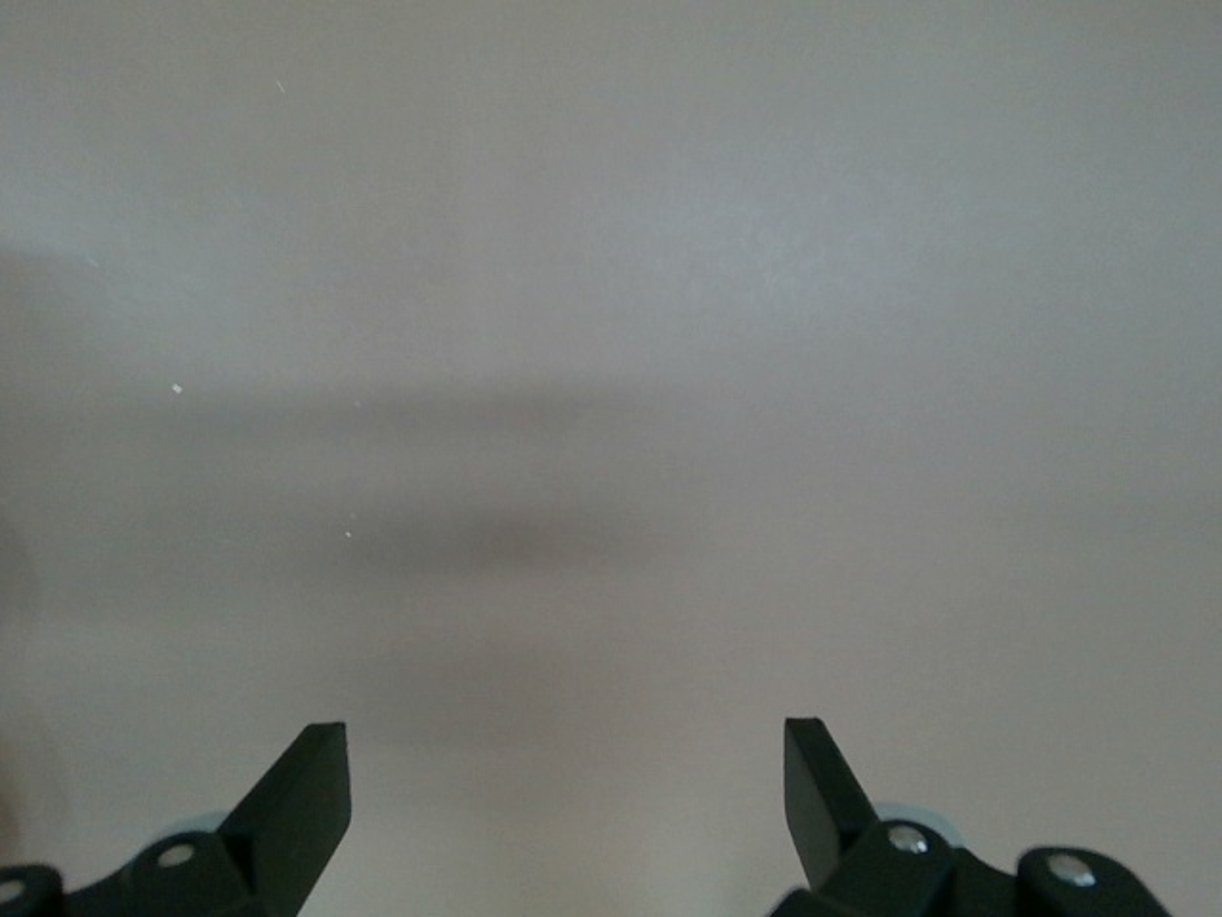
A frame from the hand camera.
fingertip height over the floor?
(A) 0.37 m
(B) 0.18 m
A
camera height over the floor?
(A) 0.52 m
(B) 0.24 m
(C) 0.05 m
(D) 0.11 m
A
